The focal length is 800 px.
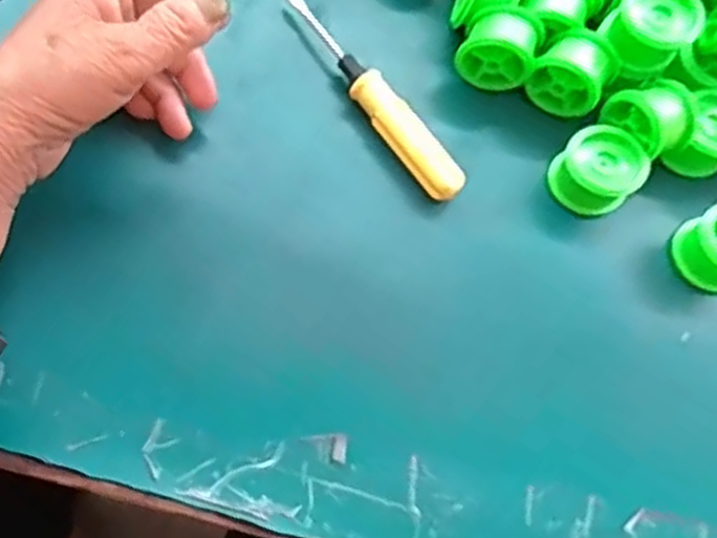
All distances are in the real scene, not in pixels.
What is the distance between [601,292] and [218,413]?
0.18 m

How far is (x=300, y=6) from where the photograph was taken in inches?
16.05

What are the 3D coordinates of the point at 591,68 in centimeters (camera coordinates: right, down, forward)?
(9.6, -8.8, 40.6)

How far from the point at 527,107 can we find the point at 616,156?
2.01 inches

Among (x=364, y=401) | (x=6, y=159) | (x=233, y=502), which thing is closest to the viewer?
(x=6, y=159)

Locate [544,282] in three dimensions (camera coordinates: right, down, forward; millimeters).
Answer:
(76, 7, 393)

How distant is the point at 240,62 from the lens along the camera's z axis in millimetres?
390

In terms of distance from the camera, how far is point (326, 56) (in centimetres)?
40.8

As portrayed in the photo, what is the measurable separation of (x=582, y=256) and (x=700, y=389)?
0.239ft

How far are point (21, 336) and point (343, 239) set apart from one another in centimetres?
15.0

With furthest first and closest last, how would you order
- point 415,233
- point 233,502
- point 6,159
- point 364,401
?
point 415,233 → point 364,401 → point 233,502 → point 6,159

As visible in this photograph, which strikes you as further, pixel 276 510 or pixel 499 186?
pixel 499 186

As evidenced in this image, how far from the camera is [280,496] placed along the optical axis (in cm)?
31.9

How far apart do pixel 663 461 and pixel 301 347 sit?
154mm

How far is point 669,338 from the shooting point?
0.40m

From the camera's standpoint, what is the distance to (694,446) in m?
0.38

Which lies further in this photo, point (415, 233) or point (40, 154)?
point (415, 233)

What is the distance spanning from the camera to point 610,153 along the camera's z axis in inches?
15.69

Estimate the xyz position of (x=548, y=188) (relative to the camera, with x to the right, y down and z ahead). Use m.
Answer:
(0.081, -0.036, 0.412)

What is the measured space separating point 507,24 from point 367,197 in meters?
0.10

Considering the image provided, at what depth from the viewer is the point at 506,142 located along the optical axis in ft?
1.38

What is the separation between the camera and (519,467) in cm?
35.3

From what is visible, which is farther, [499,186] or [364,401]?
[499,186]
